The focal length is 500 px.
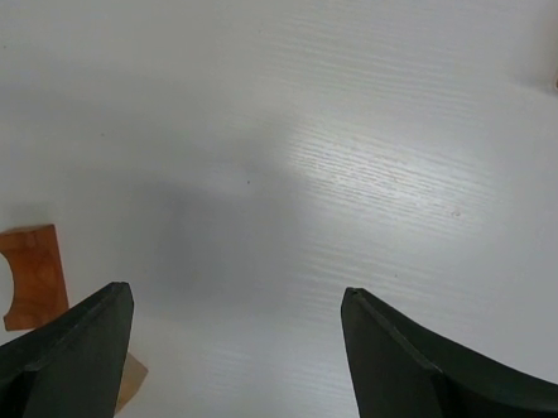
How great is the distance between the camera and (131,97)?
302mm

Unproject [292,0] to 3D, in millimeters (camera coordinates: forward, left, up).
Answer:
(299, -7, 123)

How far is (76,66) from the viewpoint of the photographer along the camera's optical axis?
0.298 meters

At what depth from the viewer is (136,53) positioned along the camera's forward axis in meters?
0.299

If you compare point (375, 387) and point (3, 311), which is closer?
point (375, 387)

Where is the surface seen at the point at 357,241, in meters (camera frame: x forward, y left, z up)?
(0.315, -0.049, -0.021)

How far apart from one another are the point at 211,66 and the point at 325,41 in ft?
0.228

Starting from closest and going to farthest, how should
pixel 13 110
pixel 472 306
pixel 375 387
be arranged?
pixel 375 387
pixel 13 110
pixel 472 306

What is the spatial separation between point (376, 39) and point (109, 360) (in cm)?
25.0

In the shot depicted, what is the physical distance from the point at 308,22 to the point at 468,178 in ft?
0.445

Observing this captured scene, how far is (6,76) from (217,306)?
0.195 m

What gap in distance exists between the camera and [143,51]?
0.299m

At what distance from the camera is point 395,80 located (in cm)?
30.6

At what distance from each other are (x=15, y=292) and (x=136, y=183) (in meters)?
0.104

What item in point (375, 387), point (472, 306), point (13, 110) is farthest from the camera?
point (472, 306)

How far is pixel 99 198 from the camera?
0.307 m

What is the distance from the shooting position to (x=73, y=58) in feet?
0.978

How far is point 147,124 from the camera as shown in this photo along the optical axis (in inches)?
11.95

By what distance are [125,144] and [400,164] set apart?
0.558 ft

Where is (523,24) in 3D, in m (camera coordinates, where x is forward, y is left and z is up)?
(0.304, -0.143, 0.108)

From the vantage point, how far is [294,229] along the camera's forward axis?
0.313m

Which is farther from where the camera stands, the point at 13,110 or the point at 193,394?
the point at 193,394
